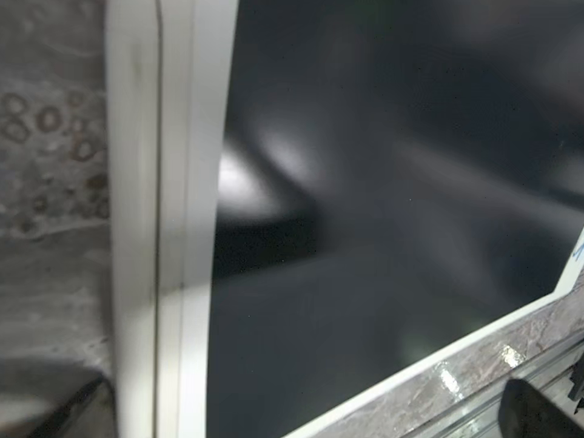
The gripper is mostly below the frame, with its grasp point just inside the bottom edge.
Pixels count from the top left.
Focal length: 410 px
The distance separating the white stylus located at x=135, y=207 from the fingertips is 6 centimetres.
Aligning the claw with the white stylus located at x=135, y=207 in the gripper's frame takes 3 centimetres to the left and 5 centimetres up.
